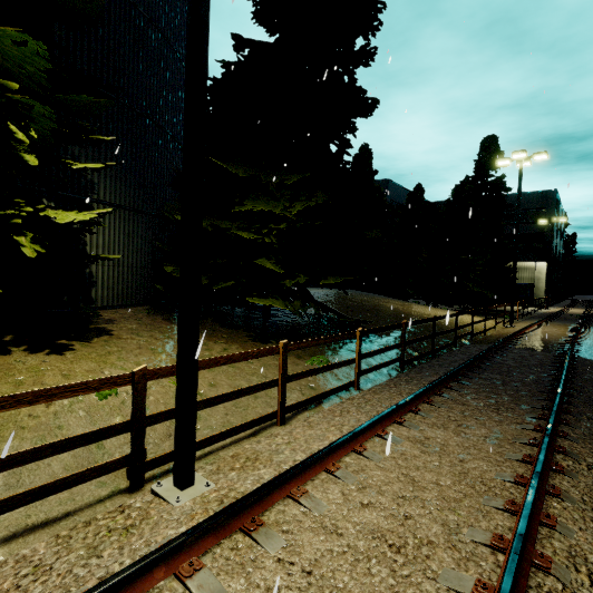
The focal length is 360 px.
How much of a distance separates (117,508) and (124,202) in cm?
929

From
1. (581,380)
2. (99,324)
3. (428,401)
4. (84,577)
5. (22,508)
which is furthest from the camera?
(581,380)

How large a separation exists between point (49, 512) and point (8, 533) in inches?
14.7

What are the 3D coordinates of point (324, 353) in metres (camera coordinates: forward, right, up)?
(9.60, 0.73, -1.53)

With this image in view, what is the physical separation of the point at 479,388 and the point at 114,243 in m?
10.5

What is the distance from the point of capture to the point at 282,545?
10.5 feet

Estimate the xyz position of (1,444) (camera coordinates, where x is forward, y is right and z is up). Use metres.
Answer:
(4.17, -3.55, -1.77)

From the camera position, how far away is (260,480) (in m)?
4.14

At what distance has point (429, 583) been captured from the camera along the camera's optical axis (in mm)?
2923

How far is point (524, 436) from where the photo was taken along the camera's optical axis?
19.2 ft

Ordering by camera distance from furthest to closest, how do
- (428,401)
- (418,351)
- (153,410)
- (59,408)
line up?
(418,351)
(428,401)
(153,410)
(59,408)

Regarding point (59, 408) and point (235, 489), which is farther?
point (59, 408)

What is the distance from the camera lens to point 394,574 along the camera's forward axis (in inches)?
118

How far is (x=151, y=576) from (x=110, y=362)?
15.7 ft

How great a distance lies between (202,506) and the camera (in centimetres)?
365

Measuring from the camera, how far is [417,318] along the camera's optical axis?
60.9 ft

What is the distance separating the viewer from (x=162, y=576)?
8.94ft

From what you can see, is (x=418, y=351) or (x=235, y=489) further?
(x=418, y=351)

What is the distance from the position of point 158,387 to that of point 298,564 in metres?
4.14

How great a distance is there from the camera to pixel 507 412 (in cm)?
691

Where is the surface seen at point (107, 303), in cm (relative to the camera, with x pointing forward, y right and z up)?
(1034, -562, -22)

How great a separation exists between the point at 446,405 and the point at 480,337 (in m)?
11.8
